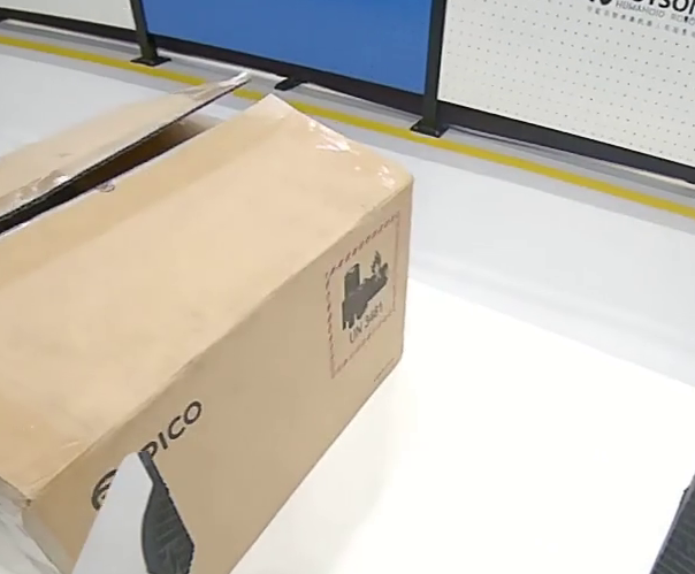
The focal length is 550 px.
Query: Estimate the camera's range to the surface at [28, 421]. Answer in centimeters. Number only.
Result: 23.9
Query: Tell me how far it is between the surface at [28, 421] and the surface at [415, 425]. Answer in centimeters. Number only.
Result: 27.0
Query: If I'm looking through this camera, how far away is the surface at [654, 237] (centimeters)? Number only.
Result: 182.2
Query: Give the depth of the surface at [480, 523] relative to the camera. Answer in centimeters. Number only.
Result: 36.1
